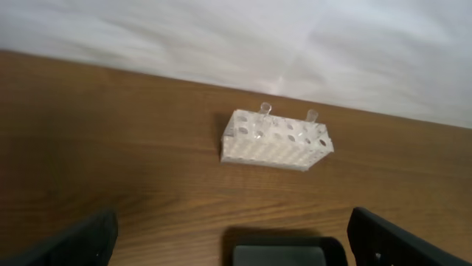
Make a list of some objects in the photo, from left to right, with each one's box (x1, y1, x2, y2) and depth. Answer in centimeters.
1. white test tube rack: [221, 103, 333, 171]; 39.1 cm
2. clear test tube: [254, 102, 271, 139]; 40.1 cm
3. clear test tube: [299, 109, 319, 145]; 41.8 cm

